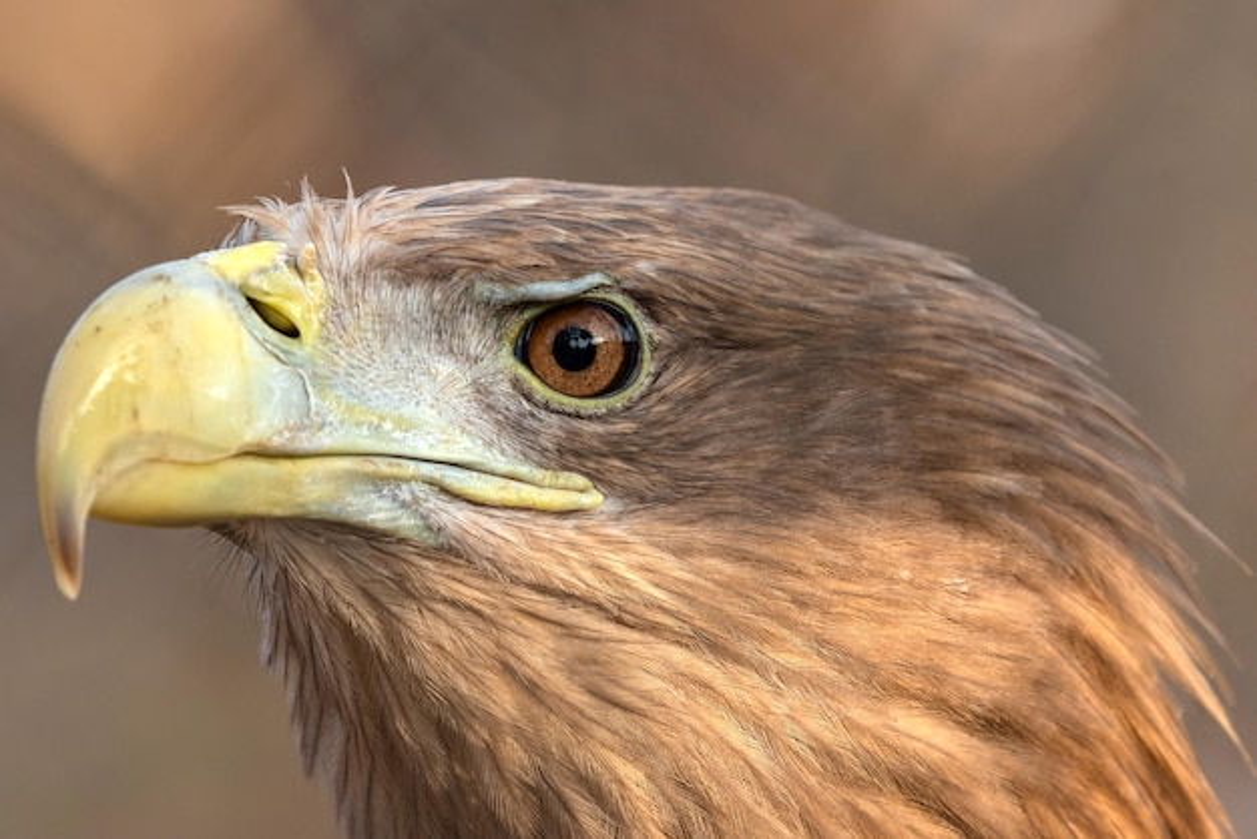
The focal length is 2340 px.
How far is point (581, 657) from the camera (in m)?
0.295
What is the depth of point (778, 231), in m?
0.325
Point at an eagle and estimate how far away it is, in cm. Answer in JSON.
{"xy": [655, 516], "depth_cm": 30.3}
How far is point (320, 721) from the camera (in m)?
0.325
